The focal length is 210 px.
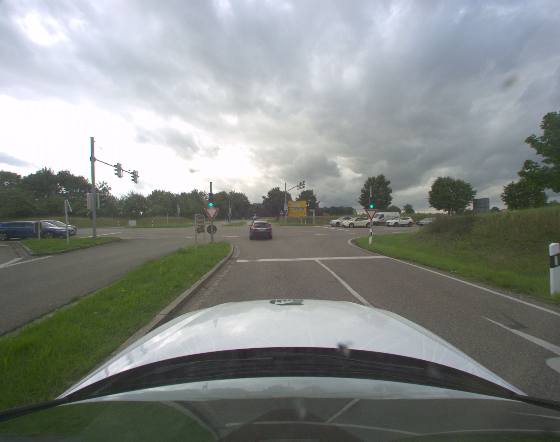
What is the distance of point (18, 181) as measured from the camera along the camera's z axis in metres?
47.1

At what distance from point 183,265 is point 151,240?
1238cm

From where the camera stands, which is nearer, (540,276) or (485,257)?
(540,276)

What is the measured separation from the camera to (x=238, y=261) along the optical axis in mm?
8144

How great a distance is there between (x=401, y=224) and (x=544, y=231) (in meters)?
27.4

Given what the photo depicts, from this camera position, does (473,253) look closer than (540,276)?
No

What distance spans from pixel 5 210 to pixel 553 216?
213 ft

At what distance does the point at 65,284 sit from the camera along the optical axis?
554 cm

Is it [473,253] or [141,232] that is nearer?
[473,253]

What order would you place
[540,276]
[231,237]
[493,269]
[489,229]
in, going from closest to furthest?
1. [540,276]
2. [493,269]
3. [489,229]
4. [231,237]

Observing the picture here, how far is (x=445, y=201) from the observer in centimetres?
4972

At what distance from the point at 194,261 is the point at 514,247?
11186 millimetres

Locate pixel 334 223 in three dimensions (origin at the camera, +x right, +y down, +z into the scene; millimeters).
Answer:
(8257, 614, 34534)

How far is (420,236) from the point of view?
43.9 ft

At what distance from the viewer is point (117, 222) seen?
3763 cm

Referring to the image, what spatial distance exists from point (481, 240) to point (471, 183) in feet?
173

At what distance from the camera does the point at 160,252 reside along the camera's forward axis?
11.0 metres

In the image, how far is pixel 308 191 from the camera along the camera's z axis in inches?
2193

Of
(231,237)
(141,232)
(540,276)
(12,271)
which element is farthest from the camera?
(141,232)

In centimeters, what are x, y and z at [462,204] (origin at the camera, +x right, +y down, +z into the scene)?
(4054, -343, 4745)

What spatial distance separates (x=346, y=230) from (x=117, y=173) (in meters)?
24.1

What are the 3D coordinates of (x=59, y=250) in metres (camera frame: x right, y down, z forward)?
(-11.83, 1.61, 11.05)

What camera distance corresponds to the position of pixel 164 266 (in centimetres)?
602
